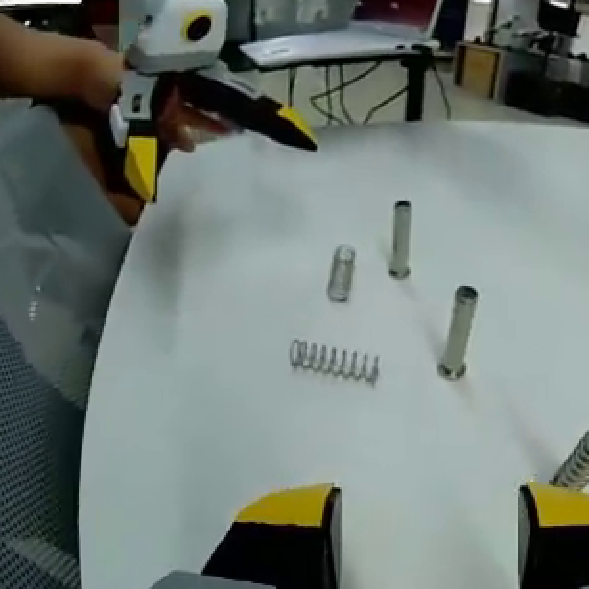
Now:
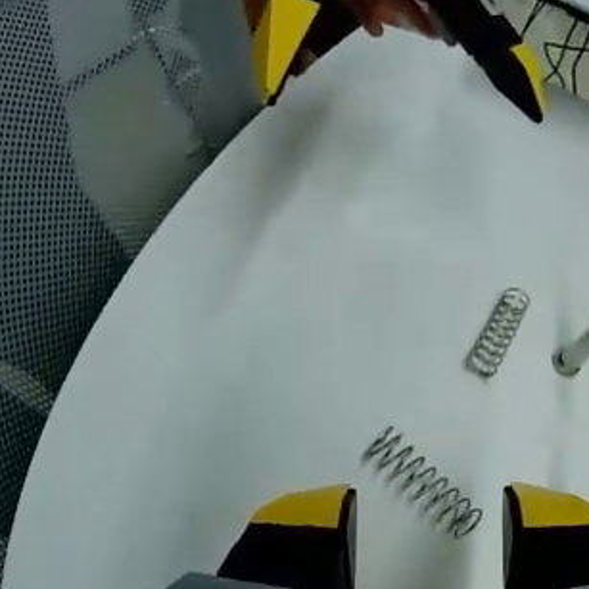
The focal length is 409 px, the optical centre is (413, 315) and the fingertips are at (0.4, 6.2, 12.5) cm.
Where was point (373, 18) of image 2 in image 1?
[183, 139]
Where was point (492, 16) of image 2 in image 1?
[256, 100]
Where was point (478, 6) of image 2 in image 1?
[245, 98]
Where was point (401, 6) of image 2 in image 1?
[198, 122]
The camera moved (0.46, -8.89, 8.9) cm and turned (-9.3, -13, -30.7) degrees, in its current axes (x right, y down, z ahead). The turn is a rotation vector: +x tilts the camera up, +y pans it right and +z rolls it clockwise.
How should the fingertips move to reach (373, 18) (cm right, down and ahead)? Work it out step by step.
Same point in image 1: (183, 139)
Lens distortion: too large to triangulate
Depth ≈ 20.9 cm
Right of the camera ≈ -2.6 cm
Down from the camera ≈ -18.9 cm
From the fingertips = (right, down, depth) − fingertips = (-2.6, -18.9, 20.9) − (0.4, 6.2, 12.5) = (-3.0, -25.1, 8.4) cm
Would the fingertips close on that exact spot? no
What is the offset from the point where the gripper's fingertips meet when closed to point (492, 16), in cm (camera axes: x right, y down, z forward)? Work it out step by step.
Same point in image 1: (256, 100)
Lens distortion: too large to triangulate
Depth ≈ 18.0 cm
Right of the camera ≈ 4.3 cm
Down from the camera ≈ -16.6 cm
From the fingertips = (right, down, depth) − fingertips = (4.3, -16.6, 18.0) − (0.4, 6.2, 12.5) = (3.9, -22.8, 5.5) cm
Would the fingertips close on that exact spot? no
